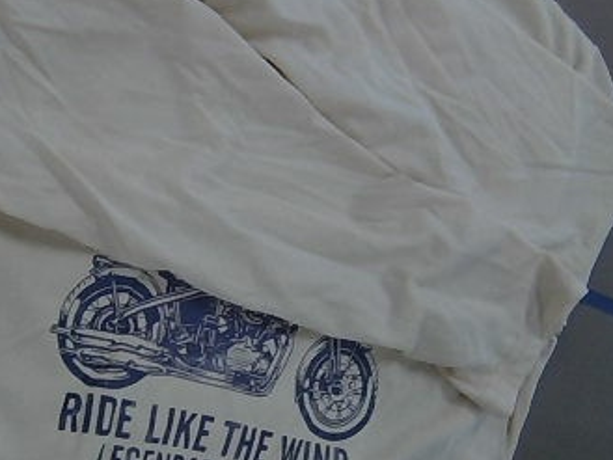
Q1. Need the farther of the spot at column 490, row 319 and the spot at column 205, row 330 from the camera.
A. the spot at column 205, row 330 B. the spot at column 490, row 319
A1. B

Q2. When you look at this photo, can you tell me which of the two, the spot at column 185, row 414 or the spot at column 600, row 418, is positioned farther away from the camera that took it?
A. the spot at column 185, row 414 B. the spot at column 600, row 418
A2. B

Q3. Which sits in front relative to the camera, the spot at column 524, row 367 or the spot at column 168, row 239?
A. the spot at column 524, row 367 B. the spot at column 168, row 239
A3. B

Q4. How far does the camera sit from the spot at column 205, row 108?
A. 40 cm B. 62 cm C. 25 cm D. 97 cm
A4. A

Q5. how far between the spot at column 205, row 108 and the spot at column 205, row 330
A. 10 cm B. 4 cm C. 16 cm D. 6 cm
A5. A

